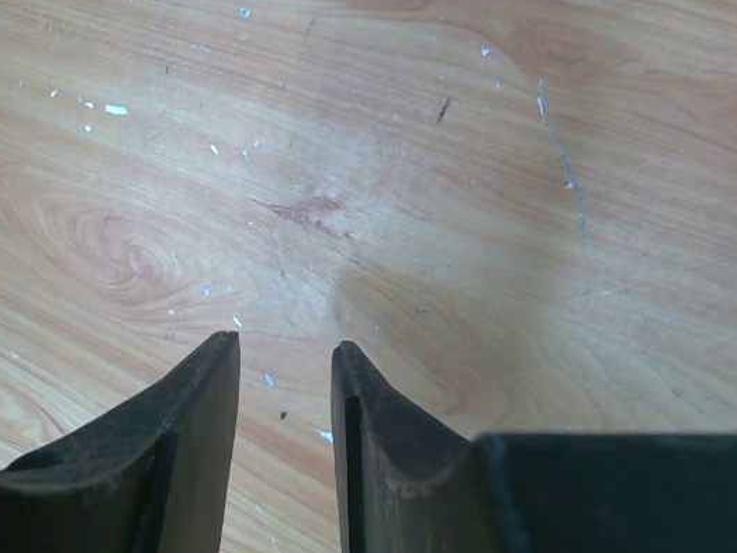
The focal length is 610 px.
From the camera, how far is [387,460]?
7.3cm

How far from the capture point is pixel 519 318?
0.547ft

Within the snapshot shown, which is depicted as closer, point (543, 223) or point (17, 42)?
point (543, 223)

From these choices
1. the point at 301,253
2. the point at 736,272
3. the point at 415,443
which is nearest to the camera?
the point at 415,443

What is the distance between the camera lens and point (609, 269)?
0.16 meters

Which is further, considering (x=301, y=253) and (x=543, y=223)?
(x=301, y=253)

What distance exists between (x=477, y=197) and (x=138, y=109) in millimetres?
109

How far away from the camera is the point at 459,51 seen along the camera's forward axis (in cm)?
15.7

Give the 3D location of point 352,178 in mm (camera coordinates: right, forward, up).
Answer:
(-5, 171, 28)

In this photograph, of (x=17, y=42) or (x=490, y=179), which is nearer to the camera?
(x=490, y=179)

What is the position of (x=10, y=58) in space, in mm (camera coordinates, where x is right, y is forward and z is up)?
(-124, 196, 76)

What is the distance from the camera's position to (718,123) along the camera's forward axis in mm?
146

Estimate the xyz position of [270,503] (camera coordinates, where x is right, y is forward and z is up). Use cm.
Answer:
(-3.3, 20.1, -7.6)

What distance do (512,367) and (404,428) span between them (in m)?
0.09

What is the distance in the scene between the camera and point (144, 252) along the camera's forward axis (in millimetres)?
196

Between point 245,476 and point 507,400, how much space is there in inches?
3.61

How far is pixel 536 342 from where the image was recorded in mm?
167

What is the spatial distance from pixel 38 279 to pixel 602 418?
192 mm

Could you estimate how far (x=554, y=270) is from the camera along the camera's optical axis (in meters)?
0.16

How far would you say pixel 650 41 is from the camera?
5.74 inches

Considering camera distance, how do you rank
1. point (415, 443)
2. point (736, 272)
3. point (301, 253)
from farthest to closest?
point (301, 253) > point (736, 272) > point (415, 443)

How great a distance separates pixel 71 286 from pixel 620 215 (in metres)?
0.18

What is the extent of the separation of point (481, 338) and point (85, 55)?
15.3 centimetres
